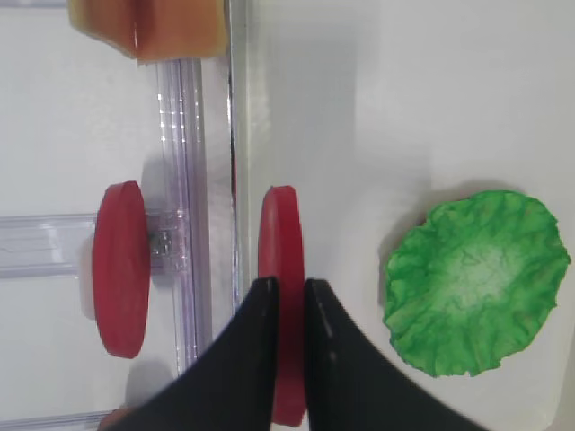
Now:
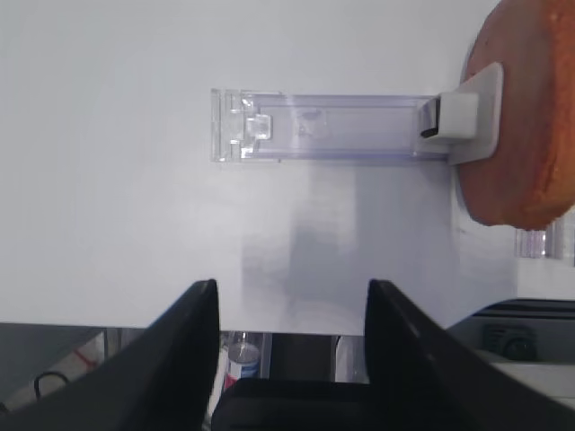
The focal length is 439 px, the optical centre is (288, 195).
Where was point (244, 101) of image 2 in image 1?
out of view
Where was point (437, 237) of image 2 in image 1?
out of view
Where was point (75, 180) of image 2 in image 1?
out of view
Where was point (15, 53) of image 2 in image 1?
out of view
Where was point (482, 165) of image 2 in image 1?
out of view
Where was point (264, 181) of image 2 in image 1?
out of view
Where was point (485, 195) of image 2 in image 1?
out of view
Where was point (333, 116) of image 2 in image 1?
out of view
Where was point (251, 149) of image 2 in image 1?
out of view
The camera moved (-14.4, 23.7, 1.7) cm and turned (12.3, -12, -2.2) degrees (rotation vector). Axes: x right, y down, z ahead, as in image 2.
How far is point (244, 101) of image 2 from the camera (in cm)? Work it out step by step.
In image 1: out of view, so can't triangulate
Depth ≈ 24.1 cm
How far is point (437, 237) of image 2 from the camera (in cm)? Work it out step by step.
In image 1: out of view, so can't triangulate
Depth ≈ 23.9 cm
